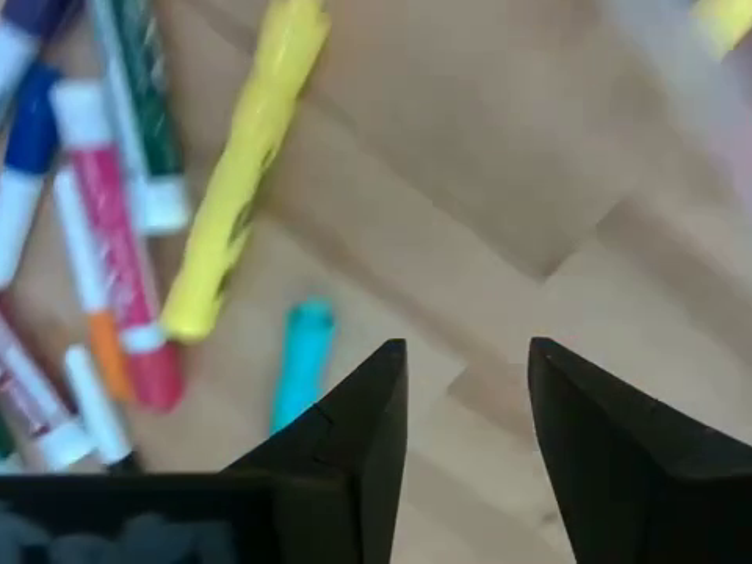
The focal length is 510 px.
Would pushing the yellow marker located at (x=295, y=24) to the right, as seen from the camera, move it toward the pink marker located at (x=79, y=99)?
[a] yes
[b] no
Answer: [b]
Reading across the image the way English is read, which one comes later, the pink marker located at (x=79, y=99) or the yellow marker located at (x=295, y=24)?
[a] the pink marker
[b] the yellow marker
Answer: [b]
